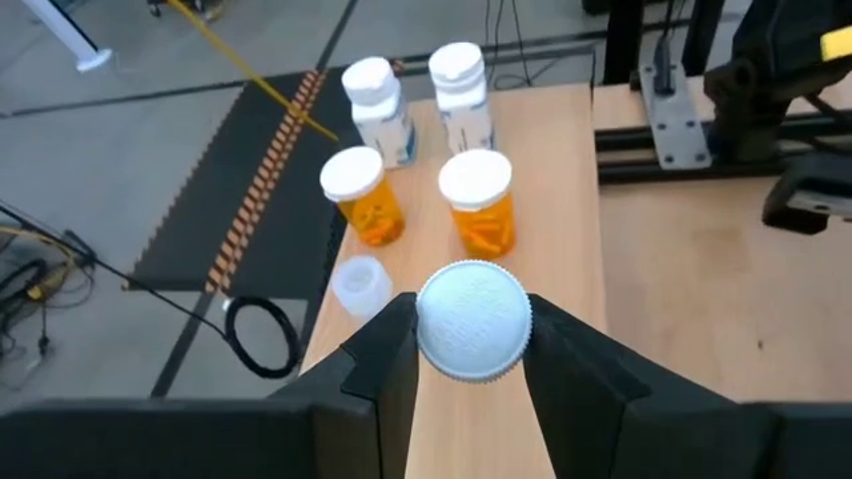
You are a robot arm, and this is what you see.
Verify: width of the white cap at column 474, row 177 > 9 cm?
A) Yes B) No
B) No
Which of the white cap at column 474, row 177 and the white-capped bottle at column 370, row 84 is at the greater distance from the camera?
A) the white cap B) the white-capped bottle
B) the white-capped bottle
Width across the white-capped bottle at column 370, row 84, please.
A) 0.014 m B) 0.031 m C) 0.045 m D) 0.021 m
C) 0.045 m
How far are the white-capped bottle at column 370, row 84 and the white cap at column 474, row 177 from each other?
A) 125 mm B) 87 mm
A) 125 mm
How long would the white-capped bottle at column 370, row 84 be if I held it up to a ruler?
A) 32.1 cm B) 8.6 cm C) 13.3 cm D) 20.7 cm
B) 8.6 cm
